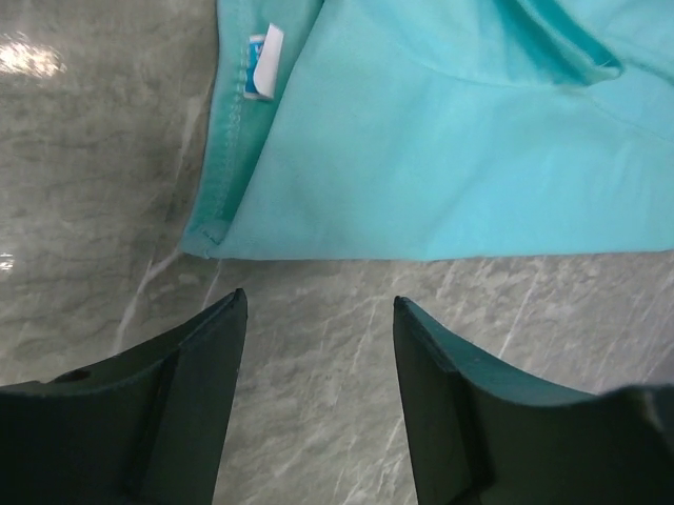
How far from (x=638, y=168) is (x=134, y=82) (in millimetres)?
440

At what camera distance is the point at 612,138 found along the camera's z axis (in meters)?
0.35

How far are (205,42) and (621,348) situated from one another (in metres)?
0.56

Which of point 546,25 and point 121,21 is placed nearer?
point 121,21

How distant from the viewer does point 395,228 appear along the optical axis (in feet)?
0.73

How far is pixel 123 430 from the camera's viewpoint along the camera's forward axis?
0.213ft

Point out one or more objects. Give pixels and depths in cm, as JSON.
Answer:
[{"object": "shirt", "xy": [442, 158], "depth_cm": 22.6}]

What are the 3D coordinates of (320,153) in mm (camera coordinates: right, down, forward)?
(-7, -46, 185)

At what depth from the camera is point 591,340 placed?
440 millimetres

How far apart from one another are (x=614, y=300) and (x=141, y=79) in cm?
49.2

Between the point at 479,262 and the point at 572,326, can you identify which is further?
the point at 572,326

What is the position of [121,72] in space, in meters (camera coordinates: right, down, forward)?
(-0.079, -0.068, 0.151)

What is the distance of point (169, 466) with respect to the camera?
8.3 centimetres

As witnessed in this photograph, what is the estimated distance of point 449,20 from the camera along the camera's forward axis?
205 mm

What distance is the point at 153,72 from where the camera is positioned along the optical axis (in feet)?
0.51

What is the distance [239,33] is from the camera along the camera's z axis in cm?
16.5

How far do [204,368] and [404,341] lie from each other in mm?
58

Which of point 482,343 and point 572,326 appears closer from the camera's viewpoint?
point 482,343
